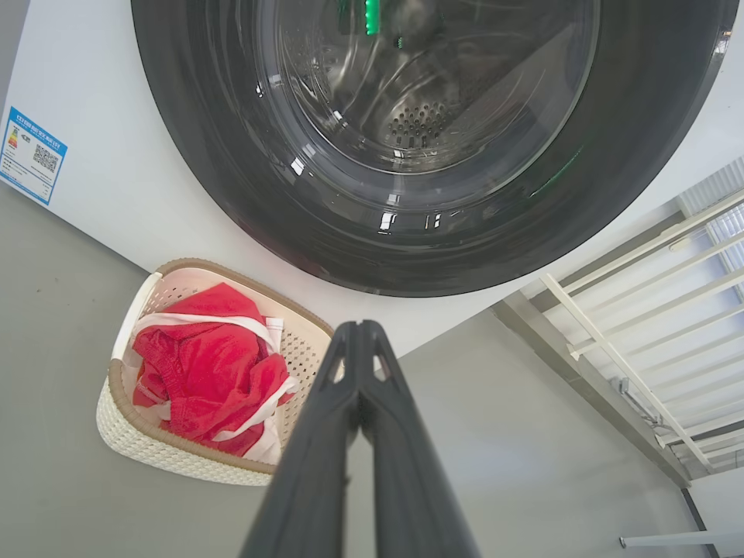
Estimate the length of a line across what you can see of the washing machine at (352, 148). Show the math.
Actual size ≈ 47.9 cm
Endpoints: (177, 148), (676, 148)
Size in pixels = 676 − 177 = 499 px
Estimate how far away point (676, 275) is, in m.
1.488
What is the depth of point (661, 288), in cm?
153.0
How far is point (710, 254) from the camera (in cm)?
138.7
